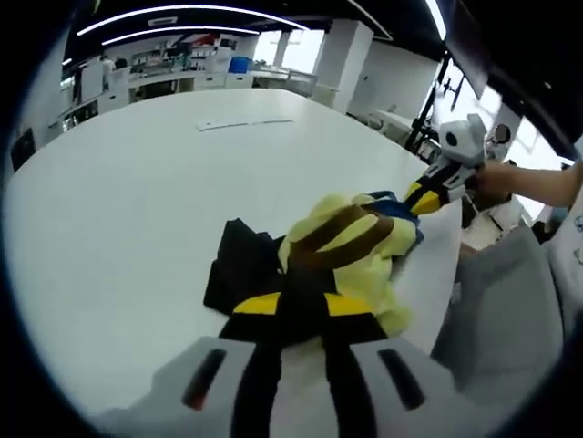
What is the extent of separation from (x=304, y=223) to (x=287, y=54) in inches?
261.85

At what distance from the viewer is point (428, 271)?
233mm

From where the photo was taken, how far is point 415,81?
3204 mm

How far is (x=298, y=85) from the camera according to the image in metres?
2.38

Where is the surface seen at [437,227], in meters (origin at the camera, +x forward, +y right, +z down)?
(0.328, 0.290, 0.030)

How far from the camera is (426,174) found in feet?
0.89

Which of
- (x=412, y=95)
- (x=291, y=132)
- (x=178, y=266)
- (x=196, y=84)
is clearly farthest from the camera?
(x=412, y=95)

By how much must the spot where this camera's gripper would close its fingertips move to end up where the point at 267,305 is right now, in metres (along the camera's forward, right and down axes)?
(-0.029, -0.015, -0.001)

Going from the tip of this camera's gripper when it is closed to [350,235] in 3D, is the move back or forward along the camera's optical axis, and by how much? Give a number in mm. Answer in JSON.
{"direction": "forward", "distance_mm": 55}

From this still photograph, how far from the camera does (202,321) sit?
0.423 feet

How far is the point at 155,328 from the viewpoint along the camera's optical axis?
0.350ft

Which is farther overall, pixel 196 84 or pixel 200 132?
pixel 196 84

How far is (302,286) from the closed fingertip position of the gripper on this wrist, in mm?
6

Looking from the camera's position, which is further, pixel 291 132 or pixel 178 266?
pixel 291 132

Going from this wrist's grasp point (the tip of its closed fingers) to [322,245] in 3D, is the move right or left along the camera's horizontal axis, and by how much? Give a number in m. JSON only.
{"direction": "right", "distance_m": 0.023}

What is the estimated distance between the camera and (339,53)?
10.269 ft

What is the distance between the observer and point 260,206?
24.8cm

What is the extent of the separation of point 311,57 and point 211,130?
224.25 inches

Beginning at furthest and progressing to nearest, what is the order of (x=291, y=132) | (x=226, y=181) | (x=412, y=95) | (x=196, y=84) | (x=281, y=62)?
(x=281, y=62) → (x=412, y=95) → (x=196, y=84) → (x=291, y=132) → (x=226, y=181)

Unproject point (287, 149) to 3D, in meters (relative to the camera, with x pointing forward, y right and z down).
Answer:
(0.392, -0.027, -0.136)

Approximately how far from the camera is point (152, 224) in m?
0.18

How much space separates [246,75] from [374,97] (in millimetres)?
3655

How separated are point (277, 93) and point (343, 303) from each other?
1121 millimetres

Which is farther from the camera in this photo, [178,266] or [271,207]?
[271,207]

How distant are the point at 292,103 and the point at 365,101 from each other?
468.0 centimetres

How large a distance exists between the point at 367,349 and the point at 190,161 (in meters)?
0.34

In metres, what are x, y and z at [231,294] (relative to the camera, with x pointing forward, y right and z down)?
(0.145, -0.058, 0.068)
